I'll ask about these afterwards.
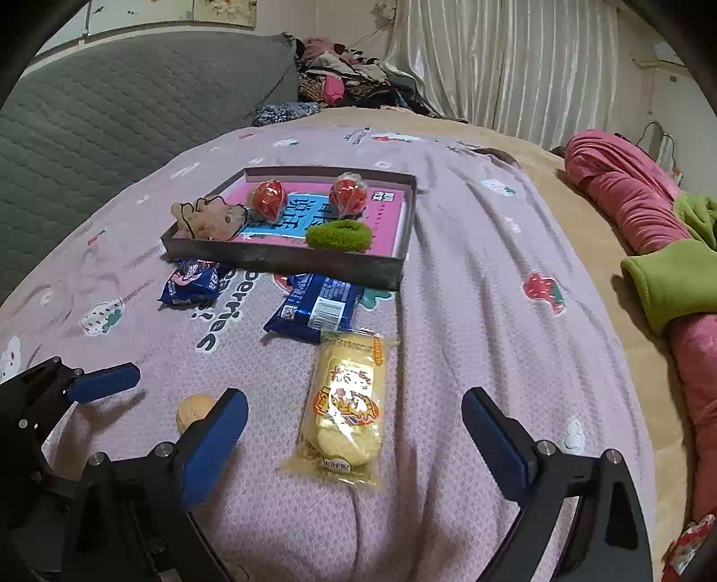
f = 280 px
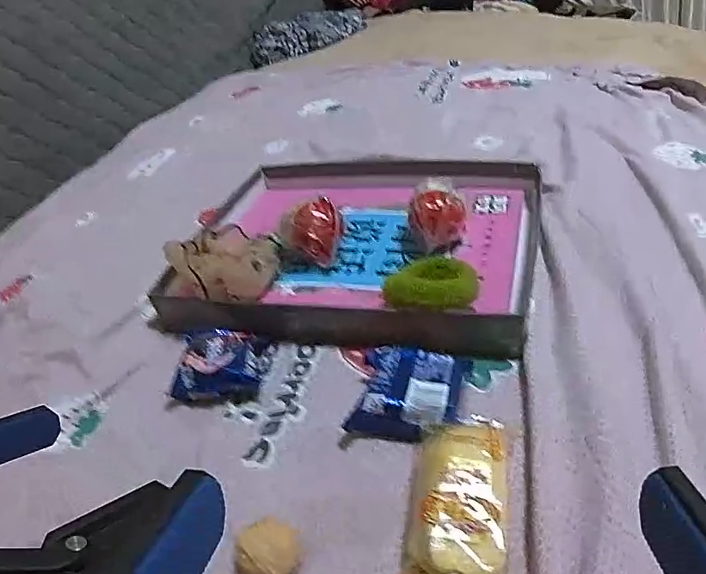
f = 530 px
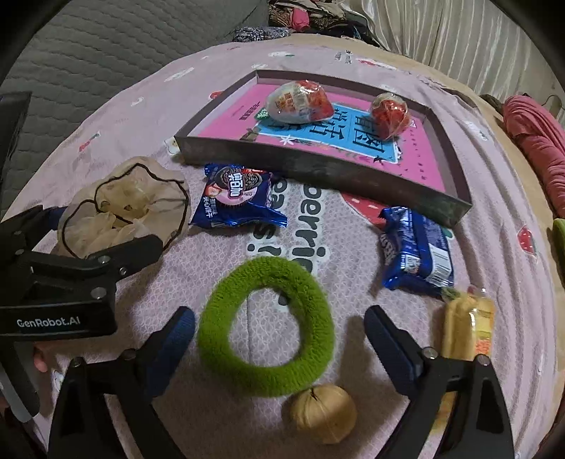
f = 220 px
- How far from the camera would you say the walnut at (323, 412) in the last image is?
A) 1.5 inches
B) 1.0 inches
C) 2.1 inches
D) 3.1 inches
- D)
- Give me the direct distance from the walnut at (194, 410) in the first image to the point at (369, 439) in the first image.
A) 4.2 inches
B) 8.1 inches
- A)
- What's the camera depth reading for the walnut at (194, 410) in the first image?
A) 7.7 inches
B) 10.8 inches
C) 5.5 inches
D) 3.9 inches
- C)
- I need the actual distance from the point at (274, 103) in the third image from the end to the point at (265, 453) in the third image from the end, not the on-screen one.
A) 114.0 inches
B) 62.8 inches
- B)
